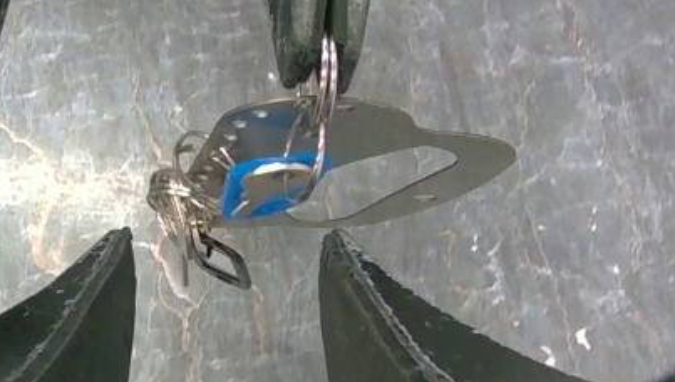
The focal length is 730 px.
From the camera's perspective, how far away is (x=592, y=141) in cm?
46.2

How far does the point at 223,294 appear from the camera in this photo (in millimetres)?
385

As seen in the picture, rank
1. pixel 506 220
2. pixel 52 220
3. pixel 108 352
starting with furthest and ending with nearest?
pixel 506 220, pixel 52 220, pixel 108 352

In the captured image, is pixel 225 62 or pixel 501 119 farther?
pixel 501 119

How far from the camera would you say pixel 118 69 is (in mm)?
405

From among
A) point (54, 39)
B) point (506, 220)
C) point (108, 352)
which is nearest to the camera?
point (108, 352)

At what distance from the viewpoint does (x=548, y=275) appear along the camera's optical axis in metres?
0.431

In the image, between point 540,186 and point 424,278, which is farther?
point 540,186

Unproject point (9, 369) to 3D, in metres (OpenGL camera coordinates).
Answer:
(-0.036, -0.020, -0.075)

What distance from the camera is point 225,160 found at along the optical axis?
0.497ft

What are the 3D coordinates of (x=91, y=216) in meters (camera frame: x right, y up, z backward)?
(-0.134, -0.014, -0.379)

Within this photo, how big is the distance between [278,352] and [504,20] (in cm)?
25.2

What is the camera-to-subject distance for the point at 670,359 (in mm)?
435

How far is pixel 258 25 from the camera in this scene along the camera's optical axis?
0.432m

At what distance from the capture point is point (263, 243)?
39.8cm

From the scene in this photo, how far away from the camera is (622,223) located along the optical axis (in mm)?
451

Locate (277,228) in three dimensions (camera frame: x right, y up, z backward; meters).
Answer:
(-0.035, -0.021, -0.401)

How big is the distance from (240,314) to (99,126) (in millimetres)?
131

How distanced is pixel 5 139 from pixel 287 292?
0.176 meters

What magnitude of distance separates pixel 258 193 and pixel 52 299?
0.193 ft

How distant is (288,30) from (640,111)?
0.397 metres

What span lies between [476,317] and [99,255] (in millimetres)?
317
